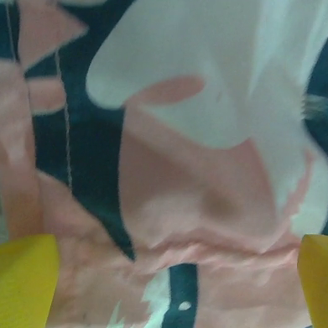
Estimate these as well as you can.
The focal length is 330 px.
Estimate the left/right move needed to align the gripper with the hemmed cloth seen at <194, 137>.
-> Right by 0.5 centimeters
How far away along the pointing direction is the hemmed cloth seen at <194, 137> from the gripper fingertips?
-> 1.9 centimeters
In image space from the wrist cam, does the gripper go up or down toward the hemmed cloth seen at <194, 137>?
a. down
b. up
-> b. up
